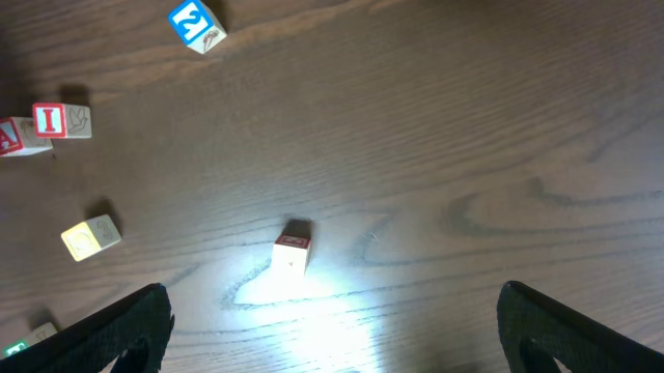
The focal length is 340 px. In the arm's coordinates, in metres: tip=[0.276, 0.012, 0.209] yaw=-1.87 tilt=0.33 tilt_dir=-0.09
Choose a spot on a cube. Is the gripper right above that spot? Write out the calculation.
Cube: at (93, 236)
Where the gripper would land: (346, 196)
Offset right in the picture ≈ -0.233 m
Offset up in the picture ≈ -0.036 m
Picture right, in the arm's axes = (cos(yaw), sin(yaw)) = (cos(-1.87), sin(-1.87)) = (-0.295, -0.956)
Picture up, in the arm's axes = (-sin(yaw), cos(yaw)) = (0.956, -0.295)
Move = offset right × picture right + offset up × picture up = -0.233 × (-0.295, -0.956) + (-0.036) × (0.956, -0.295) = (0.034, 0.233) m
Goal = tip + move = (0.276, 0.012) + (0.034, 0.233) = (0.310, 0.245) m
Length of the move = √(0.034² + 0.233²) = 0.235 m
Lined up (within 0.02 m)? 0.235 ≥ 0.02, so no
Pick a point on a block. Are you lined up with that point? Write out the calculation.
Block: at (63, 119)
Where the gripper would land: (346, 196)
Offset right in the picture ≈ -0.249 m
Offset up in the picture ≈ 0.070 m
Picture right, in the arm's axes = (cos(yaw), sin(yaw)) = (cos(-1.87), sin(-1.87)) = (-0.295, -0.956)
Picture up, in the arm's axes = (-sin(yaw), cos(yaw)) = (0.956, -0.295)
Move = offset right × picture right + offset up × picture up = -0.249 × (-0.295, -0.956) + 0.070 × (0.956, -0.295) = (0.140, 0.217) m
Goal = tip + move = (0.276, 0.012) + (0.140, 0.217) = (0.416, 0.229) m
Length of the move = √(0.140² + 0.217²) = 0.258 m
Lined up (within 0.02 m)? 0.258 ≥ 0.02, so no
